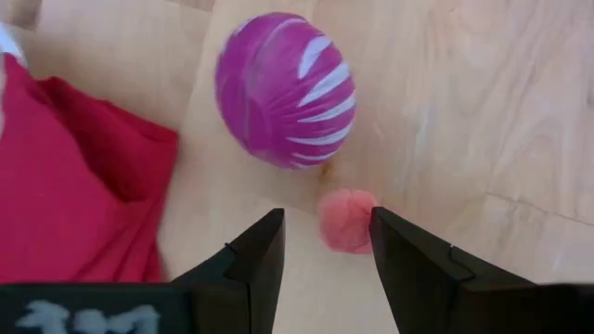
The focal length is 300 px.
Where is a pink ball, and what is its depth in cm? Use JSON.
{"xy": [283, 80], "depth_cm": 9.0}
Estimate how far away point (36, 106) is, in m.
0.11
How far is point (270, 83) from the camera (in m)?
0.09
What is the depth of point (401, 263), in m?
0.08
